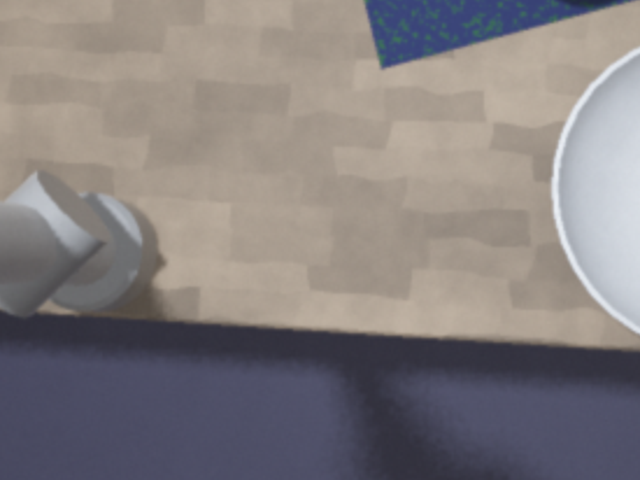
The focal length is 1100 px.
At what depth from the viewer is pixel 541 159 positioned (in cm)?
71.6

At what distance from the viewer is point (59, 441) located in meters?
1.714

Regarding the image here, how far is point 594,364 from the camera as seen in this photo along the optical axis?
155.6 centimetres

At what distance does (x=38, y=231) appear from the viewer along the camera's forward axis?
0.625 metres

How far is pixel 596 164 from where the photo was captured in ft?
2.259

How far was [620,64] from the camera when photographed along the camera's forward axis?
650 millimetres

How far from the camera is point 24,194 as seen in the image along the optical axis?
0.653m
